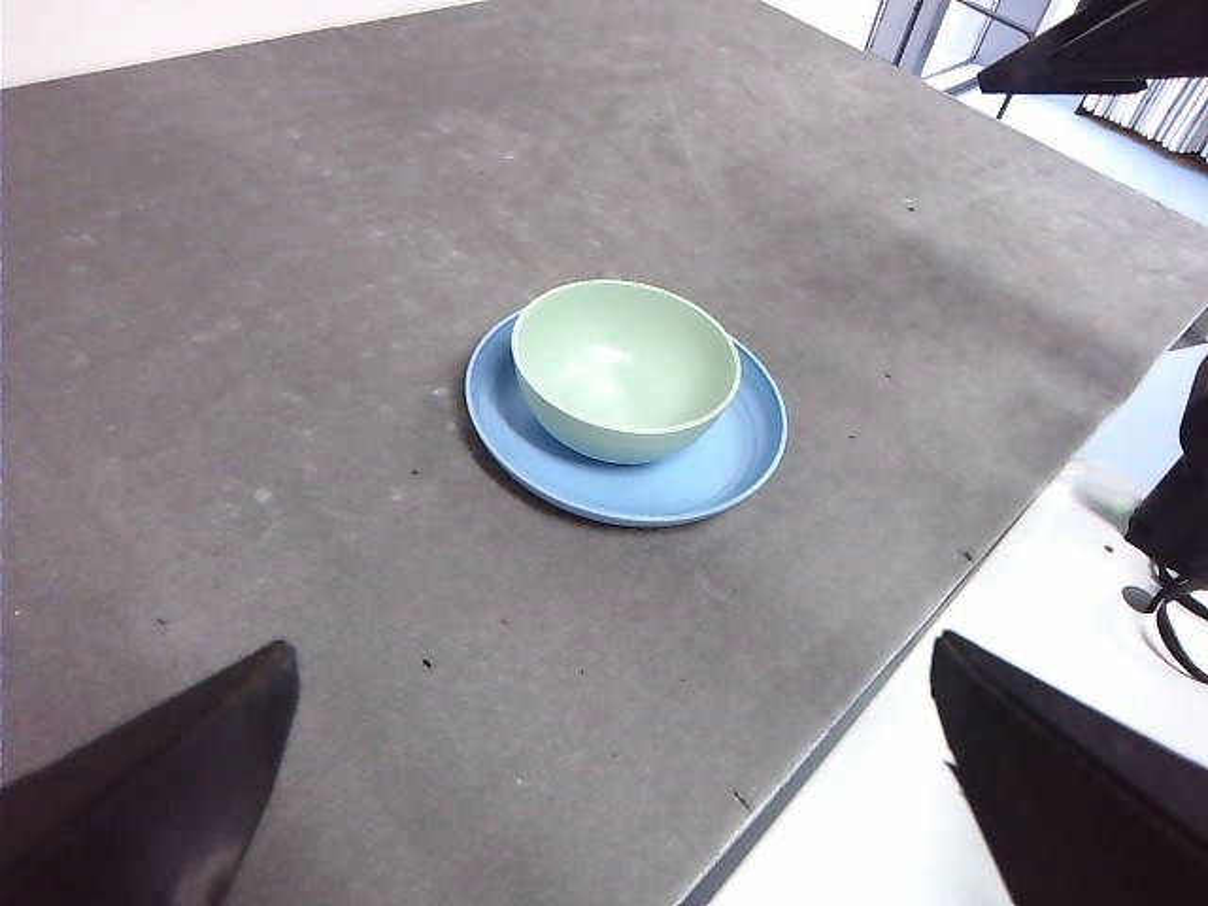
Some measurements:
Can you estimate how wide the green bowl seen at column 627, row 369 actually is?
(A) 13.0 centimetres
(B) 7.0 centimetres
A
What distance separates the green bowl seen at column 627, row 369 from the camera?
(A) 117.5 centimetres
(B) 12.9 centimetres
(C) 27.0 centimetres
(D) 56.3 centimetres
D
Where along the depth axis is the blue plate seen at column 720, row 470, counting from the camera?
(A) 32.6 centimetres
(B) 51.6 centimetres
B
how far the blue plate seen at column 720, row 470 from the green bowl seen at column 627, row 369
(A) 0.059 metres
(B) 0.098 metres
B
